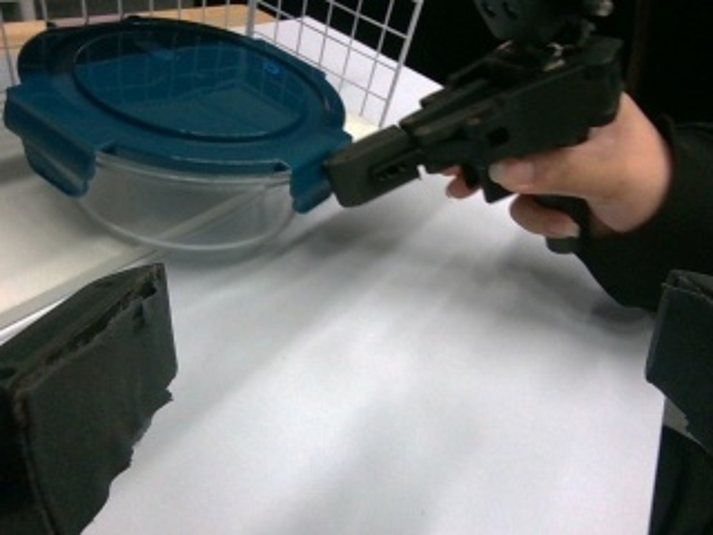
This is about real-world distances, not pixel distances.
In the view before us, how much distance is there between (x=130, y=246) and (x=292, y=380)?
10.5cm

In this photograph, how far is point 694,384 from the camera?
78mm

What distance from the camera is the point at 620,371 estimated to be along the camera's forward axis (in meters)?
0.289

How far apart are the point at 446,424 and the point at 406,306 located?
0.246ft

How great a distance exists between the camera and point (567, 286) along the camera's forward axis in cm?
34.0

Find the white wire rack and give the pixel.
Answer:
[362, 45]

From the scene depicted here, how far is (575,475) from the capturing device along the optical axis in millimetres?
227

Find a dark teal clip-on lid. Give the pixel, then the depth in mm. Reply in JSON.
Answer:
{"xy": [174, 101], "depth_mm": 240}

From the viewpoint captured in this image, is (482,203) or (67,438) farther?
(482,203)

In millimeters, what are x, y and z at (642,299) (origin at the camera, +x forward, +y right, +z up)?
(271, 163, -18)

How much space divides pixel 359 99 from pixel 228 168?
29.9 cm

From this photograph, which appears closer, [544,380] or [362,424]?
[362,424]

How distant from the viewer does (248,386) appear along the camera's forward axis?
21.7 centimetres

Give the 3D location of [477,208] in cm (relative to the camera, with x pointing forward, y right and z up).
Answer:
(38.4, 9.7, 4.7)

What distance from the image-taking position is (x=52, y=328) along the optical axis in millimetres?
67

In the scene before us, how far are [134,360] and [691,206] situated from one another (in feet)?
0.855

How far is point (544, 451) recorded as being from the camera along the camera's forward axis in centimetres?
23.3

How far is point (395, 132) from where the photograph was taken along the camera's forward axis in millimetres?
221

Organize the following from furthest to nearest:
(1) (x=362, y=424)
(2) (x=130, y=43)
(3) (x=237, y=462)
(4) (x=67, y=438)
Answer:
(2) (x=130, y=43) → (1) (x=362, y=424) → (3) (x=237, y=462) → (4) (x=67, y=438)
